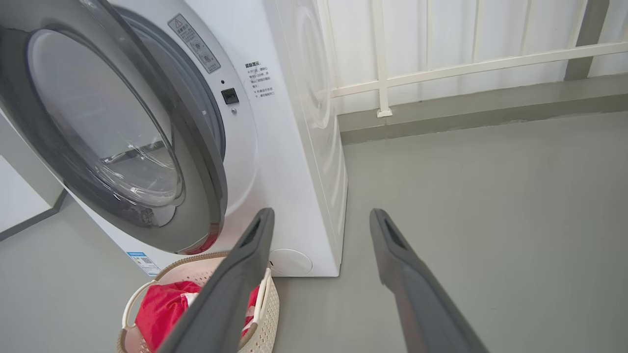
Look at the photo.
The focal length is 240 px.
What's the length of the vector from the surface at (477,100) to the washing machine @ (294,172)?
Somewhere around 1108 millimeters.
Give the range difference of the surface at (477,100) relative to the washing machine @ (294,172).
677 millimeters more distance.
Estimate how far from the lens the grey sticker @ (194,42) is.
It's 321 millimeters away.
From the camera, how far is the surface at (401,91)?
1204 millimeters, roughly.
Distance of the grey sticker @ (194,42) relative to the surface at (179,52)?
It comes to 29 millimeters.
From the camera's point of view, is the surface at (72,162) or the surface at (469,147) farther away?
The more distant is the surface at (469,147).
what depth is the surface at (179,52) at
Depth: 332 millimeters.
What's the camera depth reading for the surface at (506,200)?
655 millimeters.
